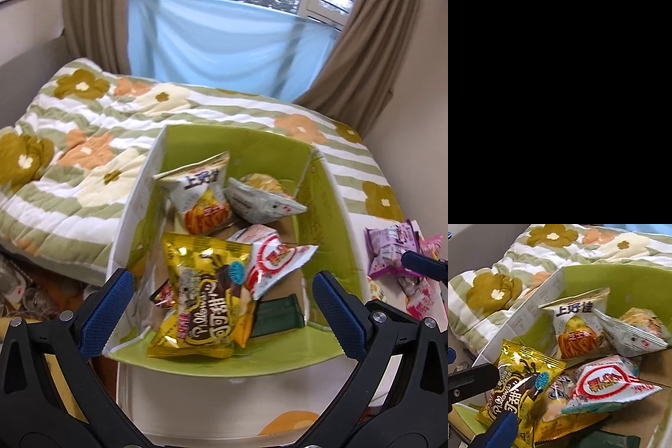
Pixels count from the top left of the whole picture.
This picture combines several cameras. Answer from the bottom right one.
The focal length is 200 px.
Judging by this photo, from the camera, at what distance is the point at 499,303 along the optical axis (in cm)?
89.7

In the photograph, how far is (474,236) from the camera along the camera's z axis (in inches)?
41.56

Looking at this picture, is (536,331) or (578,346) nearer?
(578,346)

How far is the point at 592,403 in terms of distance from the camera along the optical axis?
0.213 meters

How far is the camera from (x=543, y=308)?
13.02 inches

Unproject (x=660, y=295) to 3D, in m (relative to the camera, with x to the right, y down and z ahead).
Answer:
(0.153, -0.067, 0.283)

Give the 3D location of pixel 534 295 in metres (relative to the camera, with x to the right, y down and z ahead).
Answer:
(-0.044, -0.067, 0.333)

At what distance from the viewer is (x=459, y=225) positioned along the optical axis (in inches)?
39.33

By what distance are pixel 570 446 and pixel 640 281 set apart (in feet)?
0.892

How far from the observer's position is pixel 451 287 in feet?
2.841

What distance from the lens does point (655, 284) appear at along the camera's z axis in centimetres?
28.2

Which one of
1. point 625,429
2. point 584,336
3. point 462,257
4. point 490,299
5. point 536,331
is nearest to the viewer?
point 625,429

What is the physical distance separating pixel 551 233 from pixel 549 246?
5.96 inches

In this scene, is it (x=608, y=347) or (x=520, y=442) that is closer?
(x=520, y=442)

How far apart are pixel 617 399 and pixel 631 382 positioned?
0.026 m

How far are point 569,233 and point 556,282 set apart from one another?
93.9 cm

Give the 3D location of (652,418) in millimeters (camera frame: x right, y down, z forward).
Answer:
(122, 113, 237)

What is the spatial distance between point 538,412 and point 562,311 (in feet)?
0.510

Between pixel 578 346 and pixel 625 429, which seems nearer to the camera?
pixel 625 429

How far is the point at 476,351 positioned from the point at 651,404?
79.4 cm

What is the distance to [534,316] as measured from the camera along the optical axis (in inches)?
13.34

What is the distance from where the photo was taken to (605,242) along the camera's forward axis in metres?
1.035

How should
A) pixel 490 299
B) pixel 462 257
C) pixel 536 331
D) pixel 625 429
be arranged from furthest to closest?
pixel 462 257 → pixel 490 299 → pixel 536 331 → pixel 625 429
